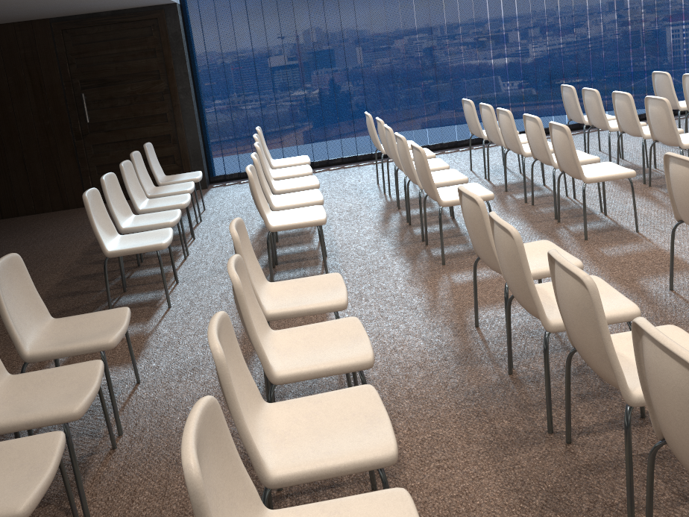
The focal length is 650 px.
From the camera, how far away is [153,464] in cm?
312

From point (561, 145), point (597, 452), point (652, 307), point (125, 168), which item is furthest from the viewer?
point (125, 168)

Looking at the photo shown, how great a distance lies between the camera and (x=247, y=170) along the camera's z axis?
476 centimetres

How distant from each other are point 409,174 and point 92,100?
485 cm

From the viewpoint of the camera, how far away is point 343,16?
27.6 ft

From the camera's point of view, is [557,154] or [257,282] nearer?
[257,282]

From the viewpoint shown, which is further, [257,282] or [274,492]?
[257,282]

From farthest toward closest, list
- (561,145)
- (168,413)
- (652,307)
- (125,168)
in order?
1. (125,168)
2. (561,145)
3. (652,307)
4. (168,413)

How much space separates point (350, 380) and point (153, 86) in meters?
6.12

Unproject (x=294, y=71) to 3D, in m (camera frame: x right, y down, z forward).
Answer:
(-0.68, -2.51, 8.58)

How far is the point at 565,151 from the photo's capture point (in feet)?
16.4

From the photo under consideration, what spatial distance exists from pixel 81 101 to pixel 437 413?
6.78m

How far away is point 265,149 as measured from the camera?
23.1ft

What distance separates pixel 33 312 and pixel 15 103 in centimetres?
571

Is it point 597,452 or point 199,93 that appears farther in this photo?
point 199,93

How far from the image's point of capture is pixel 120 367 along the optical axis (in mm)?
4066

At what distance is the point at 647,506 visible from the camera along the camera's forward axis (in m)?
2.22

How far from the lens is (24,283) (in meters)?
3.47

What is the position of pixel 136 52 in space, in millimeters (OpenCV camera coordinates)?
(-2681, -2627, 8112)

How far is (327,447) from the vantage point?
226 cm

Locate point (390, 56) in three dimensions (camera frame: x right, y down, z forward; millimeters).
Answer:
(630, -2744, 8639)

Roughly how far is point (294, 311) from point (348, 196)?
13.6 feet

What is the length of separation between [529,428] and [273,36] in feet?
22.2
